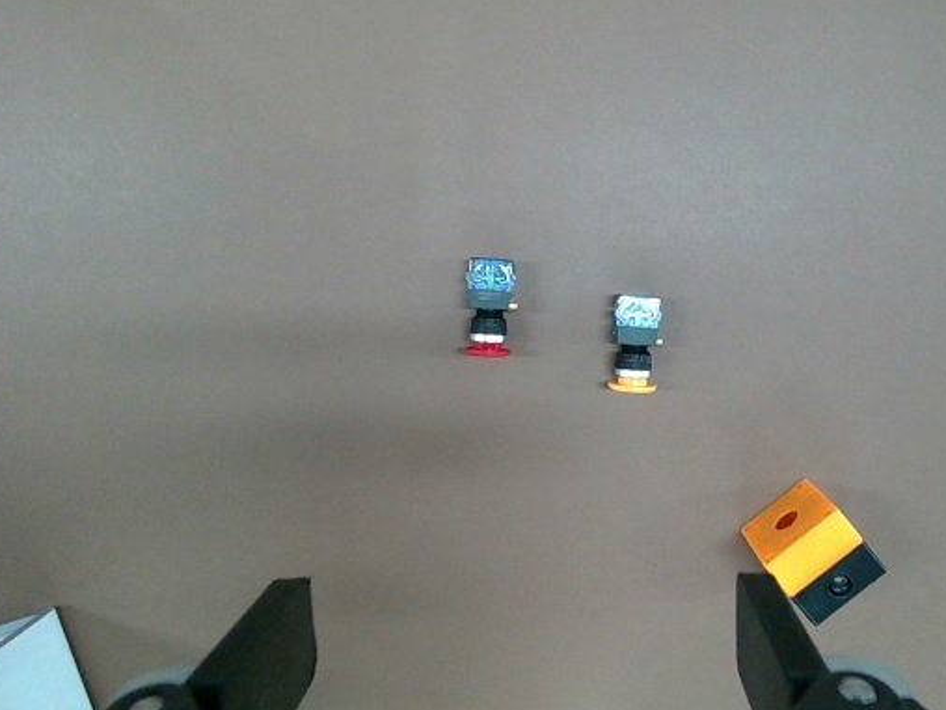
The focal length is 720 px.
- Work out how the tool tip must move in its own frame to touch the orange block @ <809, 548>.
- 19.2 centimetres right / 15.2 centimetres down / 36.1 centimetres forward
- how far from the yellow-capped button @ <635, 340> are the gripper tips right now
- ~41.0 centimetres
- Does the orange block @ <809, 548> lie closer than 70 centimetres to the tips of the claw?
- Yes
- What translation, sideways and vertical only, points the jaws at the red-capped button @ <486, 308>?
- 5.2 centimetres left / 2.6 centimetres up
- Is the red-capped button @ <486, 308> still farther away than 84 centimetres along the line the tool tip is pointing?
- No
